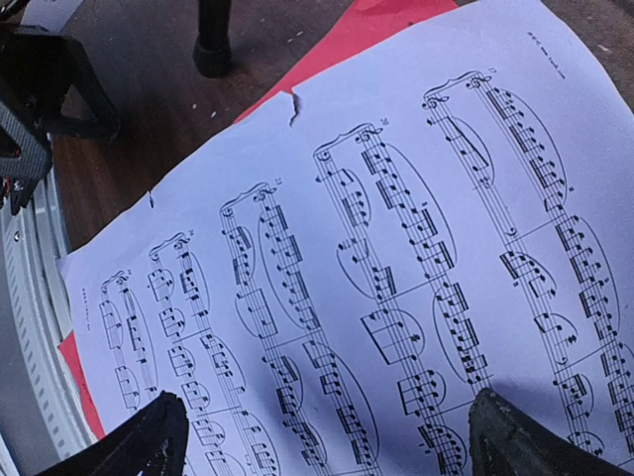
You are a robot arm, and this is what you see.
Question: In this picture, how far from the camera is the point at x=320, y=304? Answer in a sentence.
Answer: Measured from the camera, the point at x=320, y=304 is 0.113 m away.

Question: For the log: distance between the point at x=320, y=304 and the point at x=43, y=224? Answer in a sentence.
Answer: The real-world distance between the point at x=320, y=304 and the point at x=43, y=224 is approximately 0.240 m.

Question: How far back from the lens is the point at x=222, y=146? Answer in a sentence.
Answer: Judging by eye, the point at x=222, y=146 is 0.137 m from the camera.

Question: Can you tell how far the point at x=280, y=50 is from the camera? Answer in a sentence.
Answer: The camera is separated from the point at x=280, y=50 by 0.136 m.

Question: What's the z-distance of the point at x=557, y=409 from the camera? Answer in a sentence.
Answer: Along the camera's viewing axis, the point at x=557, y=409 is 0.080 m out.

